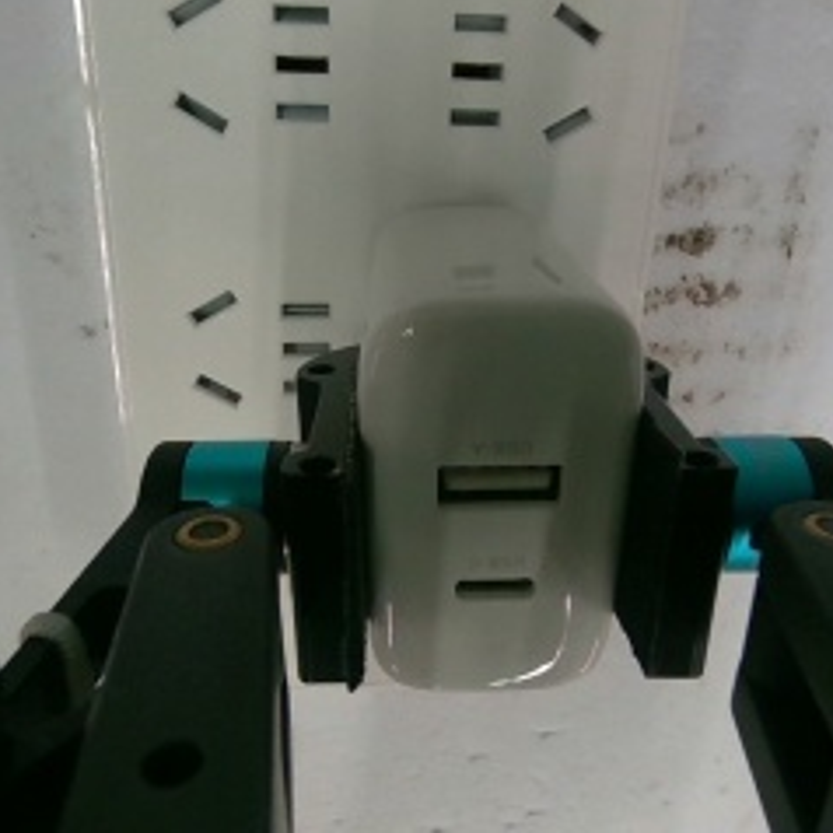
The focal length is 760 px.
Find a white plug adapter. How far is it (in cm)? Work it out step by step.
Pixel: (502, 369)
Opposite edges: (369, 448), (631, 448)
Apparent span = 631 − 369 = 262 px
True span ≈ 3.0 cm
Distance = focal length × true span ÷ apparent span = 760 × 3.0 ÷ 262 = 8.7 cm
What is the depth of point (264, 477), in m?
0.089
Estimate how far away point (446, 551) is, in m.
0.090
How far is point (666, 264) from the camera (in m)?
0.155
